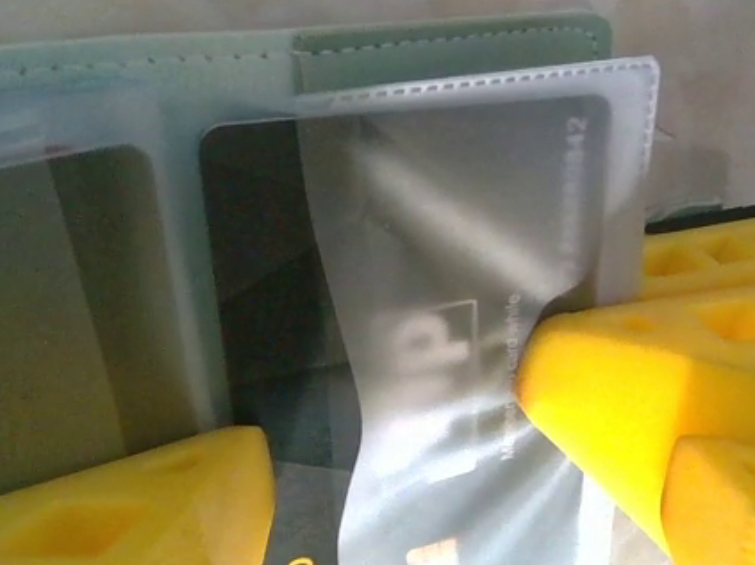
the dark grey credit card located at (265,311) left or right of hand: Left
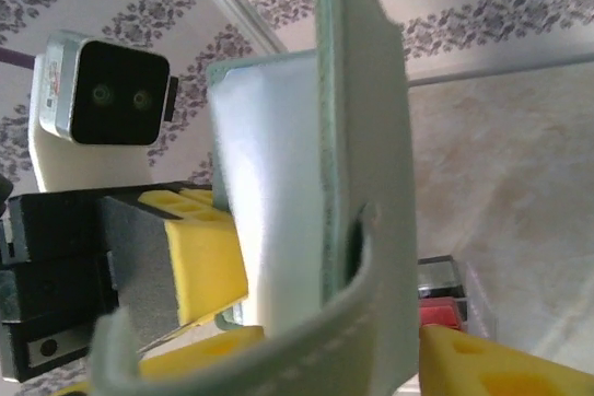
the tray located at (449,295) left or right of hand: Right
